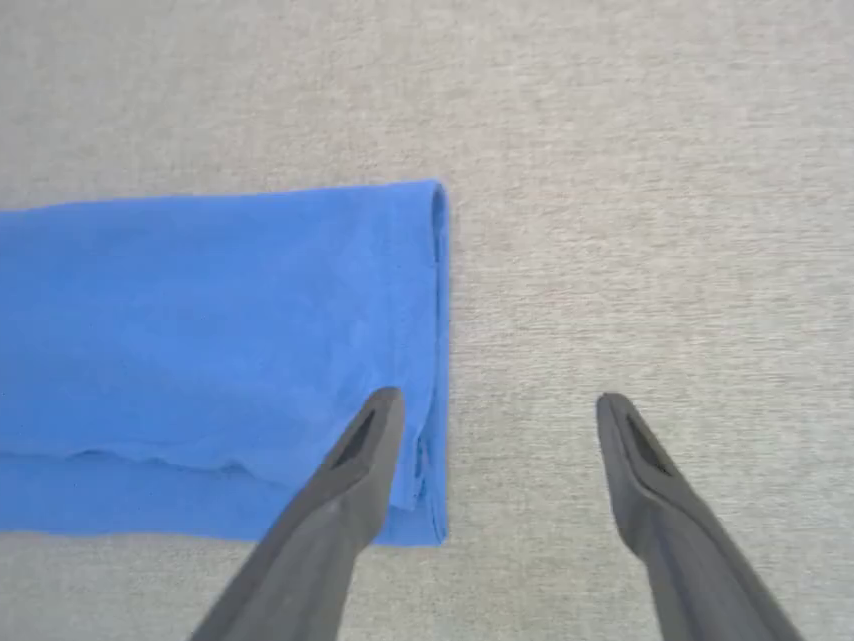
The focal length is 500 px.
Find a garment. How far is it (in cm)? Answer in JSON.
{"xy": [118, 358], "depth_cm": 18.4}
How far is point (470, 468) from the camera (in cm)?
18.0
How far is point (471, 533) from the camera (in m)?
0.180
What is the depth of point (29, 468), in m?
0.195
